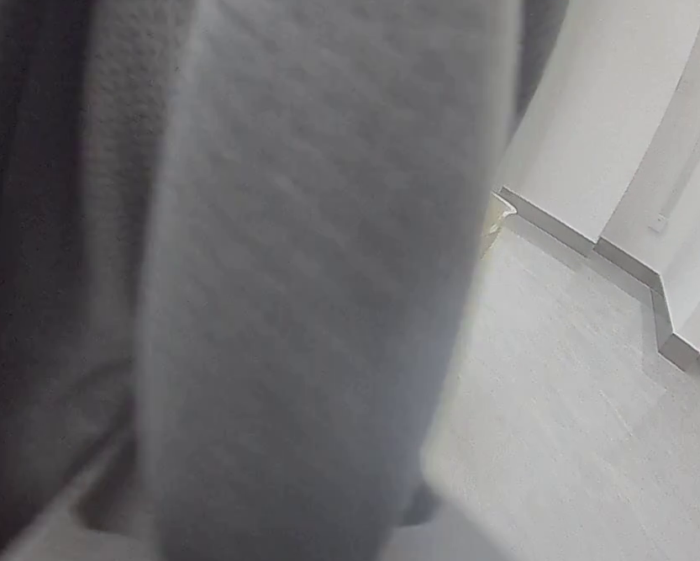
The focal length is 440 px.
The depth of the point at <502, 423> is 966 mm.
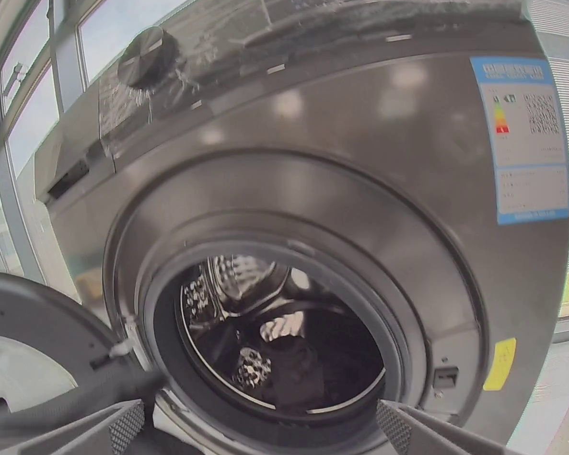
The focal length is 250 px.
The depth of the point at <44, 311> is 214 mm.
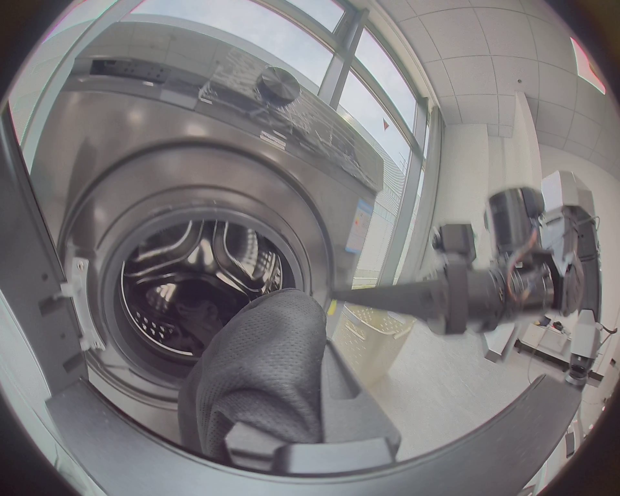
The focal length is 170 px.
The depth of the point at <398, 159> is 1540 mm.
